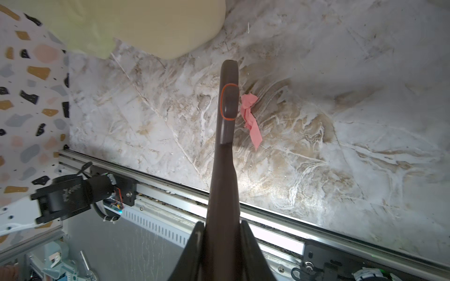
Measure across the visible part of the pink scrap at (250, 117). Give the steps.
True size: about 8.7 cm
Endpoints: (248, 94), (253, 143)
Size in the image = sqrt((253 - 248)^2 + (143 - 94)^2) = 49 px
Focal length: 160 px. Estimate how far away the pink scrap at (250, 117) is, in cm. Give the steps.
Distance from the camera = focal length * true size / size in the image = 160 * 8.7 / 49 = 28.4 cm
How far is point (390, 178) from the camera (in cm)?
22.1
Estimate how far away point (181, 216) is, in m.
0.374
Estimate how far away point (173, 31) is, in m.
0.255
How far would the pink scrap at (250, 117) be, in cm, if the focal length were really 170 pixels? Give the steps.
Distance from the camera = focal length * true size / size in the image = 170 * 8.7 / 49 = 30.2 cm
